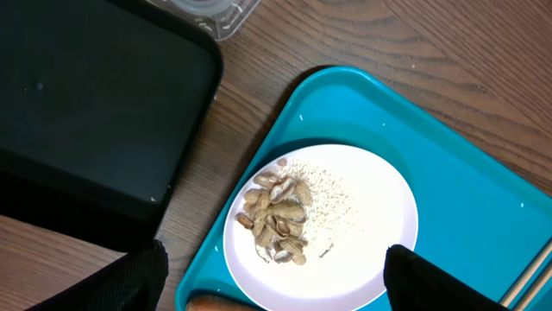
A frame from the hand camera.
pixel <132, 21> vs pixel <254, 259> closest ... Pixel <132, 21>.
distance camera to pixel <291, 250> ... 25.3 centimeters.
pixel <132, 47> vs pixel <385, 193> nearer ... Pixel <132, 47>.
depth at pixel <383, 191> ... 26.8 centimeters.
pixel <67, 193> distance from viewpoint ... 24.8 centimeters.
